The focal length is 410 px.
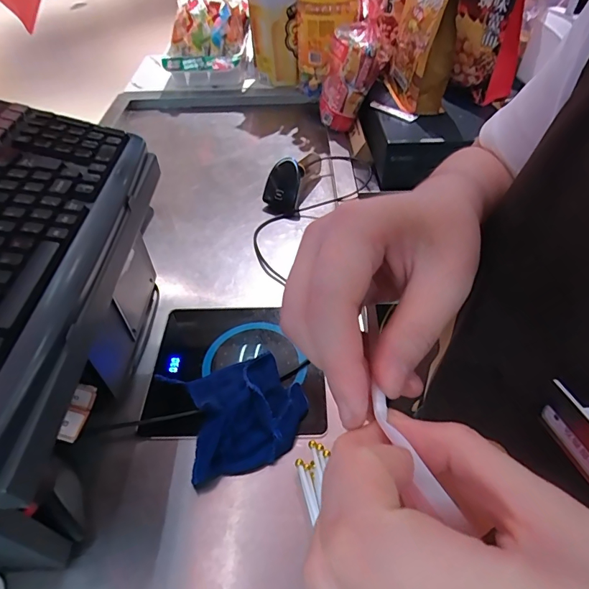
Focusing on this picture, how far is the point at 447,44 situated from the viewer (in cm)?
72.5

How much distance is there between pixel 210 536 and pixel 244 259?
410 millimetres

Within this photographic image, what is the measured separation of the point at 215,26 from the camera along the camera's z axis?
1.045m

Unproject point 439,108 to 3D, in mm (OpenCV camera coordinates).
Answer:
(285, -366, 803)

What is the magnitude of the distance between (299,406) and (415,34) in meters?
0.714

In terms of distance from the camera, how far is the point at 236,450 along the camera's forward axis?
452 mm

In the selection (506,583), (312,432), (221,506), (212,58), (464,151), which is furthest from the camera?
(212,58)

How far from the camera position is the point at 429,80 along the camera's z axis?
2.488 feet

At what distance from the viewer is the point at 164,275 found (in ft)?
2.160

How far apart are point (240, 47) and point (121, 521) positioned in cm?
109.3

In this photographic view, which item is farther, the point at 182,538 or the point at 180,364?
the point at 180,364

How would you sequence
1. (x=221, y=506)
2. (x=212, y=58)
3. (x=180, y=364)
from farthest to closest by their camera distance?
(x=212, y=58) → (x=180, y=364) → (x=221, y=506)

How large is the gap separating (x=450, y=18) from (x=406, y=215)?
729 mm

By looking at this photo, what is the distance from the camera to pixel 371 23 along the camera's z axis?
0.836 metres

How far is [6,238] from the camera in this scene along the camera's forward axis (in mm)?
320

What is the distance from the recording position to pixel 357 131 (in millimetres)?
902

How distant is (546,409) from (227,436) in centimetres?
32.8

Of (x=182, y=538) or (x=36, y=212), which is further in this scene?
(x=182, y=538)

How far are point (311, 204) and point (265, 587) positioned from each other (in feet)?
1.984

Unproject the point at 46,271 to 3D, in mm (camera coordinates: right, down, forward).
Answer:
(-193, -18, 316)

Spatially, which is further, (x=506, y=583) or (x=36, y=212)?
(x=36, y=212)

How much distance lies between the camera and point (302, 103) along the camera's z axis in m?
1.096

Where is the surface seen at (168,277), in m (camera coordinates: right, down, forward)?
(-0.202, -0.027, 0.654)
